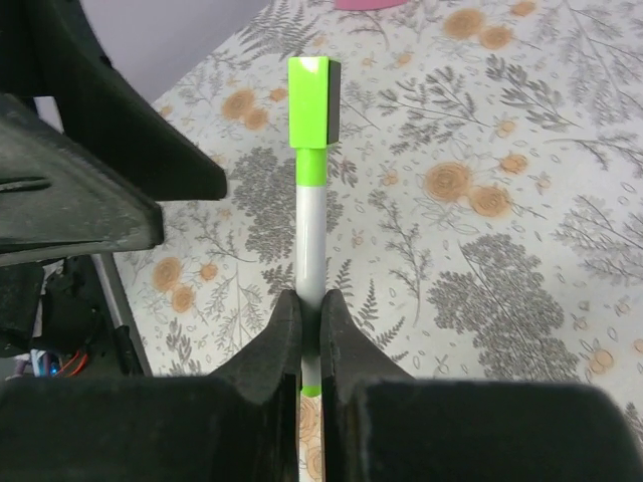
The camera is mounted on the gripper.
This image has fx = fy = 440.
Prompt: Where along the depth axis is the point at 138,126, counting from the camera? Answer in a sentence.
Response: The camera is separated from the point at 138,126 by 18.2 cm.

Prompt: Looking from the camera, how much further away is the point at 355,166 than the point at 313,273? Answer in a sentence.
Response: Along the optical axis, the point at 355,166 is offset behind the point at 313,273 by 29.5 cm.

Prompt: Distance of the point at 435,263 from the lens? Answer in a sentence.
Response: Judging by eye, the point at 435,263 is 36.0 cm from the camera.

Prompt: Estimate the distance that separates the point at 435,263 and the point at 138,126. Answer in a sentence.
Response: As the crow flies, the point at 435,263 to the point at 138,126 is 25.6 cm.

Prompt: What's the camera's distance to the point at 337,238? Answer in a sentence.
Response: The picture puts the point at 337,238 at a depth of 40.4 cm.

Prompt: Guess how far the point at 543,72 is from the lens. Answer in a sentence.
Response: The distance between the lens and the point at 543,72 is 38.9 cm.

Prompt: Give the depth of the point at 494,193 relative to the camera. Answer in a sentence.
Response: The estimated depth of the point at 494,193 from the camera is 36.4 cm.

